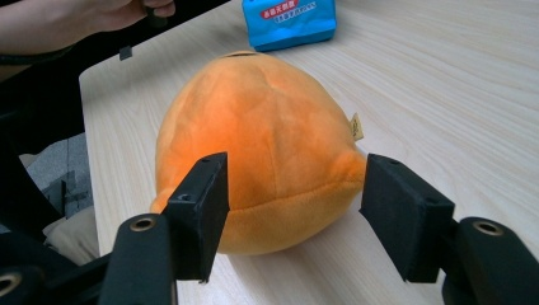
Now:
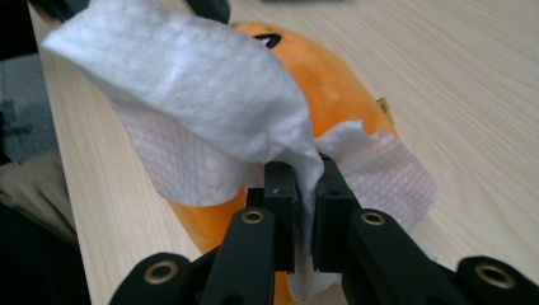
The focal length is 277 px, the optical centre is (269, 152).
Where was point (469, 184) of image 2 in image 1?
[466, 191]
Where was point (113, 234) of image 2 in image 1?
hidden
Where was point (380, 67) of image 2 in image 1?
[369, 94]
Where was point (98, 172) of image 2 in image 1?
[121, 213]
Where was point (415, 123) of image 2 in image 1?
[405, 139]
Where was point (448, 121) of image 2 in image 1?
[438, 133]
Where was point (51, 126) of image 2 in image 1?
hidden
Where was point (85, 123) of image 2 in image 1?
[114, 174]
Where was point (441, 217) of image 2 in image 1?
hidden
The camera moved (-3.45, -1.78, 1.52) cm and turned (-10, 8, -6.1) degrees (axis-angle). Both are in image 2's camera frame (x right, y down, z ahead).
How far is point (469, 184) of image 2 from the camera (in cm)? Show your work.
Match in image 1: (466, 191)
Lens distortion: small
Corrected for the turn = (466, 191) rotated by (10, -8, 6.1) degrees = (408, 158)
Parallax in x = 408 - 469 = -61 px
Pixels from centre = 408 - 269 = 139 px
Depth = (focal length · move right - pixels from centre · move ahead) / parallax = (277 · (-3.45) - 139 · 1.52) / (-61) = (-955.65 - 211.28) / (-61) = -1166.93 / (-61) = 19.1 cm
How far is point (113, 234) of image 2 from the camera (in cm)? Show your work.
Match in image 1: hidden, so can't triangulate
Depth ≈ 18.6 cm
